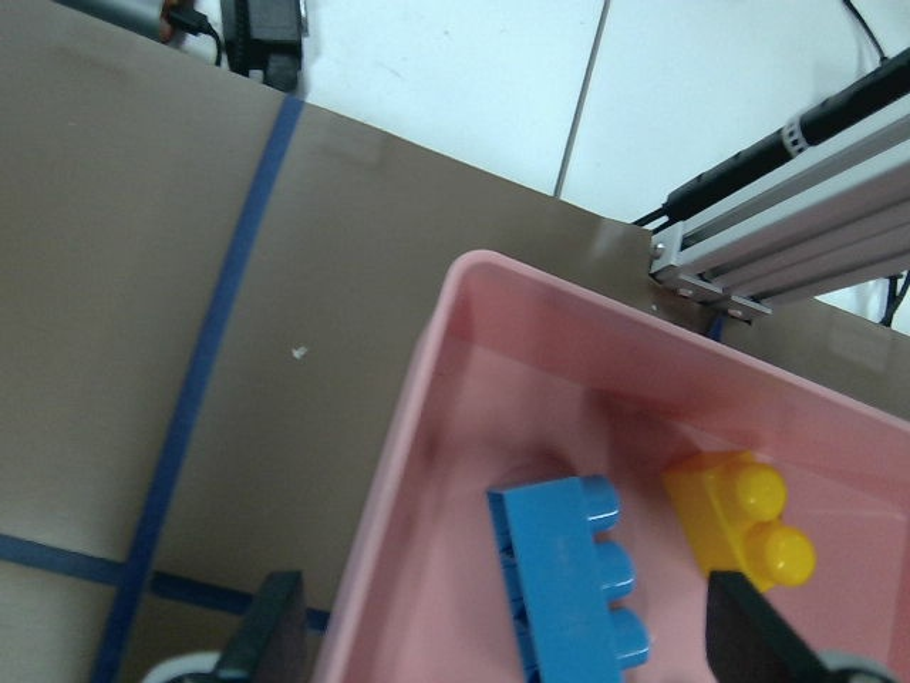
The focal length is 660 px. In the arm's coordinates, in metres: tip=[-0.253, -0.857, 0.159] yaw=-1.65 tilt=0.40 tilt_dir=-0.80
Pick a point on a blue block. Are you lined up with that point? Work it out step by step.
Blue block: pixel (563, 575)
Spot straight below the gripper: (397, 527)
Error right in the image ≈ 0.069 m
Error up in the image ≈ -0.021 m
Image right, in the arm's axes = (cos(yaw), sin(yaw)) = (cos(-1.65), sin(-1.65)) = (-0.079, -0.997)
Image up, in the arm's axes = (-sin(yaw), cos(yaw)) = (0.997, -0.079)
Move = error right × image right + error up × image up = 0.069 × (-0.079, -0.997) + (-0.021) × (0.997, -0.079) = (-0.026, -0.067) m
New position = tip + move = (-0.253, -0.857) + (-0.026, -0.067) = (-0.279, -0.924) m
Length of the move = √((-0.026)² + (-0.067)²) = 0.072 m
Lined up (within 0.02 m)? 0.072 ≥ 0.02, so no
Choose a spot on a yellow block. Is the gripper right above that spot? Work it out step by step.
Yellow block: pixel (728, 497)
Spot straight below the gripper: (397, 527)
Error right in the image ≈ 0.151 m
Error up in the image ≈ 0.012 m
Image right, in the arm's axes = (cos(yaw), sin(yaw)) = (cos(-1.65), sin(-1.65)) = (-0.079, -0.997)
Image up, in the arm's axes = (-sin(yaw), cos(yaw)) = (0.997, -0.079)
Move = error right × image right + error up × image up = 0.151 × (-0.079, -0.997) + 0.012 × (0.997, -0.079) = (0.000, -0.151) m
New position = tip + move = (-0.253, -0.857) + (0.000, -0.151) = (-0.253, -1.008) m
Length of the move = √(0.000² + (-0.151)²) = 0.151 m
Lined up (within 0.02 m)? 0.151 ≥ 0.02, so no
